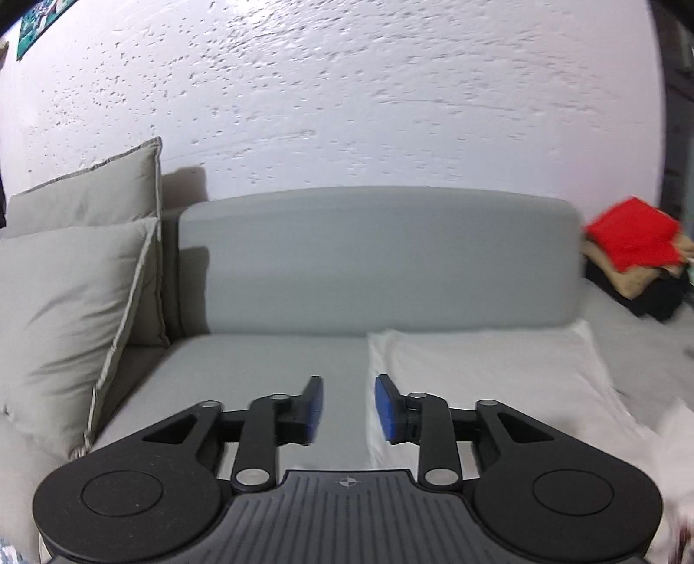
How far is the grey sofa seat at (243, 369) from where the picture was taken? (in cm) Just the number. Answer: 51.7
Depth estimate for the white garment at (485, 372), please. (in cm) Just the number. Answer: 46.4
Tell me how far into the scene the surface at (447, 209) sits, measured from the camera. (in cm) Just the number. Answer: 55.1
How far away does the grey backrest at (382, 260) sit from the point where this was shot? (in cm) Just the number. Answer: 57.3
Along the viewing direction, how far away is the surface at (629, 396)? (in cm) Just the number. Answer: 36.6
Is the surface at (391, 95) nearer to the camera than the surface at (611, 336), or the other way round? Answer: surface at (611, 336)
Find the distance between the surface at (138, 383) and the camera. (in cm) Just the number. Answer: 48.1
